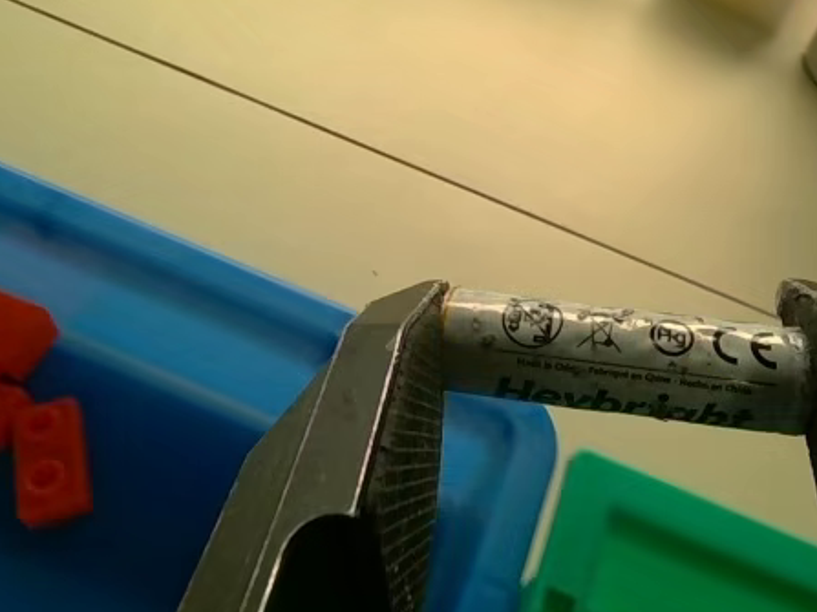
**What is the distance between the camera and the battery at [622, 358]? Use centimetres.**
9.0 centimetres.

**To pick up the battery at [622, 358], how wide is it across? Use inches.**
0.5 inches.

